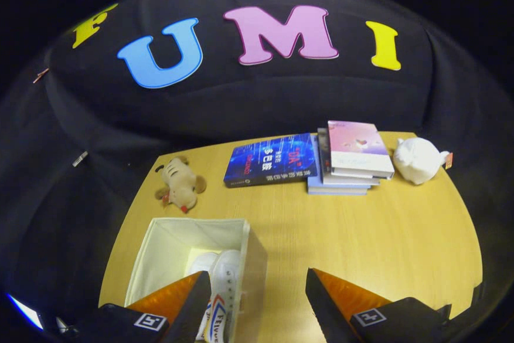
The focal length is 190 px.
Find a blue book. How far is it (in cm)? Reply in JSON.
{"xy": [275, 160], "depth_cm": 53.2}
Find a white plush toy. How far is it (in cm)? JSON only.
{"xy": [419, 158], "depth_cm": 38.0}
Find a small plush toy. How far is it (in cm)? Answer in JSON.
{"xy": [187, 184], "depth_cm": 56.4}
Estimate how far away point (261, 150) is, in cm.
58.7
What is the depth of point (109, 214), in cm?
84.6
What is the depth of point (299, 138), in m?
0.57
